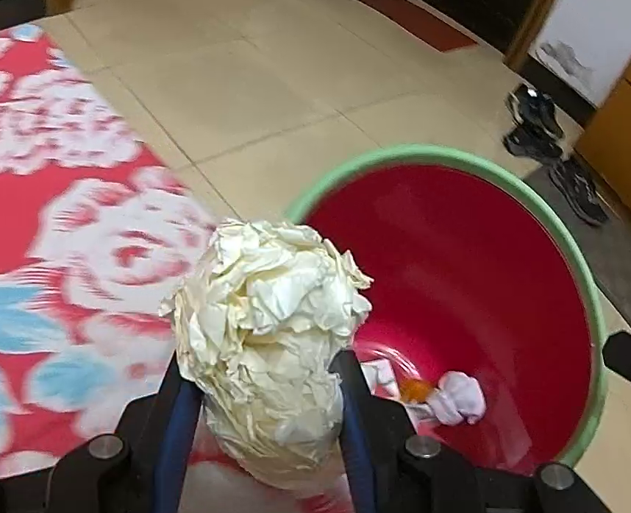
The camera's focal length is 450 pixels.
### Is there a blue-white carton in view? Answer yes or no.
no

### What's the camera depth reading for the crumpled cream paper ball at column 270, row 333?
9.8 cm

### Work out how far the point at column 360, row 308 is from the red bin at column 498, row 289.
30.7 cm

